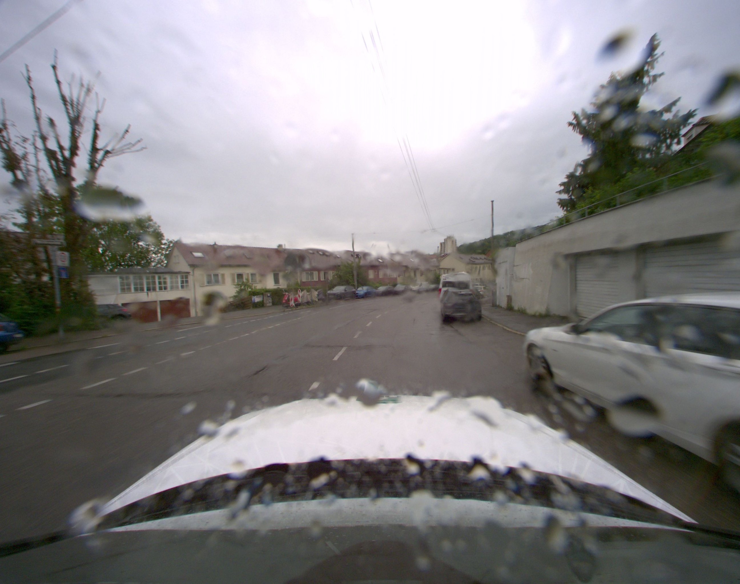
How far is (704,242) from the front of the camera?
6.50 m

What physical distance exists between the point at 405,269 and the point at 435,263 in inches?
452

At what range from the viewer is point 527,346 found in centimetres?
471

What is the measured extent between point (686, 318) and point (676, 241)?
23.4 ft

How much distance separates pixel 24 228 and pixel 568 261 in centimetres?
2294

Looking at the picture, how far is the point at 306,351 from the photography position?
707cm

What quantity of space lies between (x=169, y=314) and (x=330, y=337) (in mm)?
29192

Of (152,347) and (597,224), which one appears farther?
(597,224)

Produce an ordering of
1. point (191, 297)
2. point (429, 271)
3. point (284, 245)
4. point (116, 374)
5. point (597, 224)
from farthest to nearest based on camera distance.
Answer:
point (429, 271), point (284, 245), point (191, 297), point (597, 224), point (116, 374)

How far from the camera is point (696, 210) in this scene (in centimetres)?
613

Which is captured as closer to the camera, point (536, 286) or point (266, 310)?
point (536, 286)

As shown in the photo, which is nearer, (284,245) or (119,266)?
(119,266)

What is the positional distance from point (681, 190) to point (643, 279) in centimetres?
269

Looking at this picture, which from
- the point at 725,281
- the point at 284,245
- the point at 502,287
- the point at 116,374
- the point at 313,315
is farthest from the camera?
the point at 284,245

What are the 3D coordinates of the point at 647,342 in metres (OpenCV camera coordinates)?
(2.58, 0.49, 2.63)

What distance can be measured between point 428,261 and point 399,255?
24.7 ft

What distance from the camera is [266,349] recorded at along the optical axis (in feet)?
24.4

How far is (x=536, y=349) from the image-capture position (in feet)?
14.3

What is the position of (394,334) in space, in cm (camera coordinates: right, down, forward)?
(70, 155, 974)

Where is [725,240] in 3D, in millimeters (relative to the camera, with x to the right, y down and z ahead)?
(7656, -1077, 6046)

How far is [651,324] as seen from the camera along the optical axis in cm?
268

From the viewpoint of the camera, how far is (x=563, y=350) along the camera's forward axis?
3.70 meters

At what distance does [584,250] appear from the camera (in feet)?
32.1
